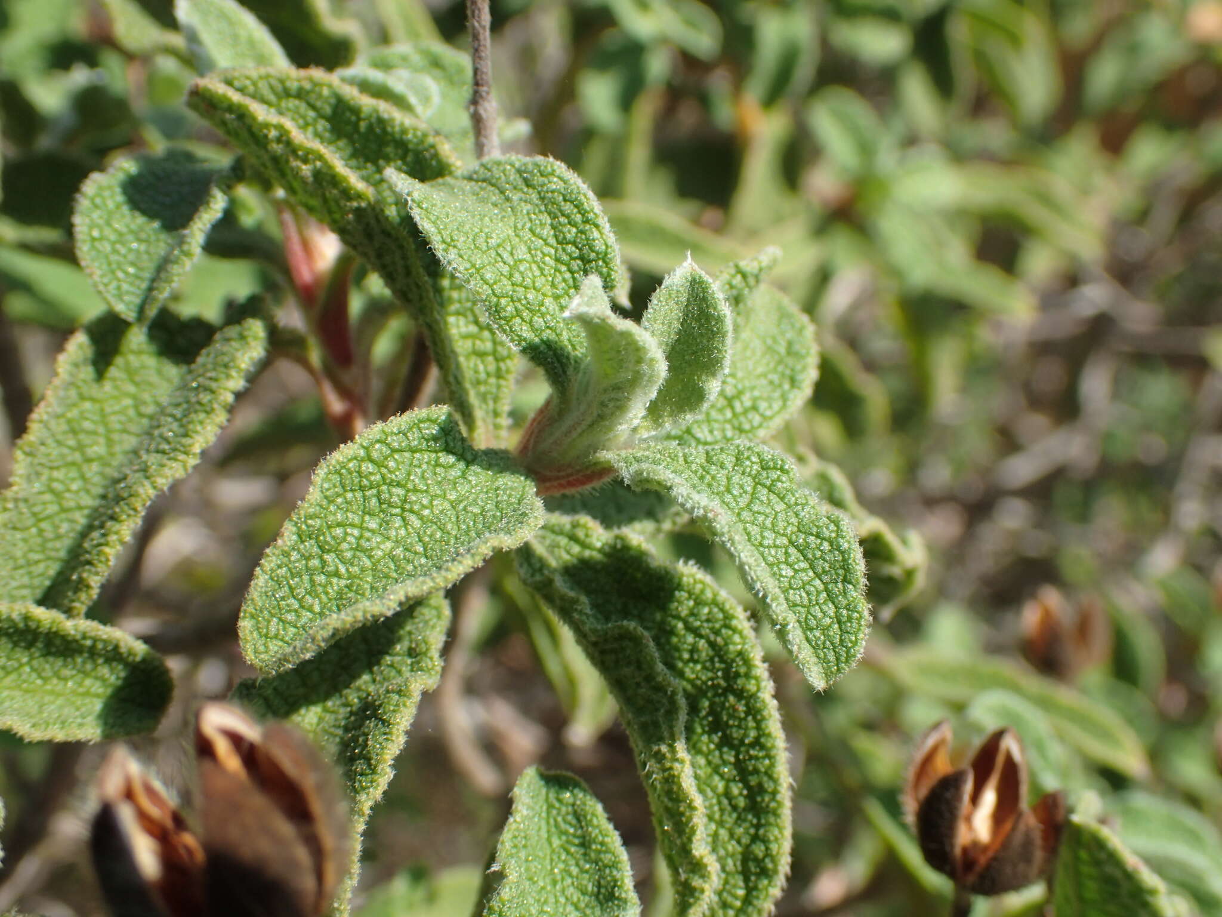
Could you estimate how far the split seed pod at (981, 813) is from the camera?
About 103 millimeters.
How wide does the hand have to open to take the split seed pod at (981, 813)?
About 11 millimeters.
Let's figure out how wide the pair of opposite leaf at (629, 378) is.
About 9 millimeters.
